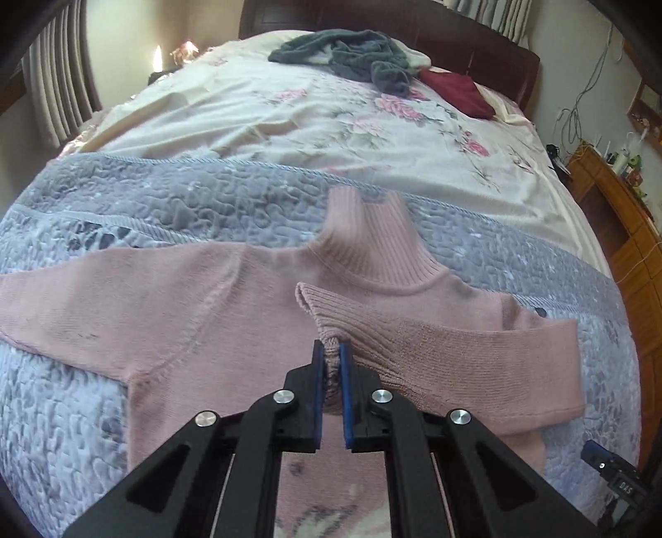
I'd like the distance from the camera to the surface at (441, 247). 34.4 cm
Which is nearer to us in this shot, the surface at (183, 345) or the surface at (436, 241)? The surface at (183, 345)
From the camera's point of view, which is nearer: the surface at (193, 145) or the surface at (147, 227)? The surface at (147, 227)
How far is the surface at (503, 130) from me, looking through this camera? 74.3 cm
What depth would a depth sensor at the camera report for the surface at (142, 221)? 25.1 cm
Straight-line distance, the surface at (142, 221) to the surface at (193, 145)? 19.9 cm
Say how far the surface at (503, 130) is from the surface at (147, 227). 121.8 cm
